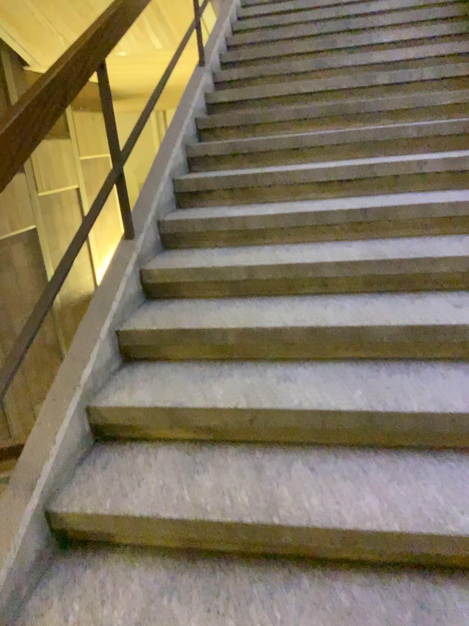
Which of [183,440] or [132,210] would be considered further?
[132,210]

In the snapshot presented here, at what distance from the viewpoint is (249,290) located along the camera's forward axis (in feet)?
7.21

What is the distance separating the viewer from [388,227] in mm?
2273

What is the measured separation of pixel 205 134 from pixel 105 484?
2.30m

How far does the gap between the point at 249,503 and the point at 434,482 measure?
522 mm

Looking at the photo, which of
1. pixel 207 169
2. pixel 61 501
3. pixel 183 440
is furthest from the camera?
pixel 207 169

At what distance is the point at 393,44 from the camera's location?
364cm

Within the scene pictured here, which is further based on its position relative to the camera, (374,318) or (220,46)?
(220,46)

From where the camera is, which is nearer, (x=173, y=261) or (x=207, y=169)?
(x=173, y=261)

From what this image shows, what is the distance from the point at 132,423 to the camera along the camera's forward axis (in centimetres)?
178

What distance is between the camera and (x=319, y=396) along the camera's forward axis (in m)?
1.66

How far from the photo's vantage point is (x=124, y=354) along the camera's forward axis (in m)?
2.05

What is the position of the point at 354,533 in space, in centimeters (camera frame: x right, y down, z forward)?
(31, 59, 134)

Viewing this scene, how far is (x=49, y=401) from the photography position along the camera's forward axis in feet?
5.65

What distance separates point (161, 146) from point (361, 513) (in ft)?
7.20

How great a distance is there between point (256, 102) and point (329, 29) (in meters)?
1.06

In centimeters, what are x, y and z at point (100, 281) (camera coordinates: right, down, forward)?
(-54, -10, 209)

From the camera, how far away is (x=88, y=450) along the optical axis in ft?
5.74

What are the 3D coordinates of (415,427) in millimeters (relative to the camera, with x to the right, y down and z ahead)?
(568, 380, 1617)

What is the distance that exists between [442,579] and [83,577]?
95 centimetres

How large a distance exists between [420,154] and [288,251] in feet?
3.56

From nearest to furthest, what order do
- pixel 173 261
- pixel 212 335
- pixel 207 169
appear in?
pixel 212 335
pixel 173 261
pixel 207 169

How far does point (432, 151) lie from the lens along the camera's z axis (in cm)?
274
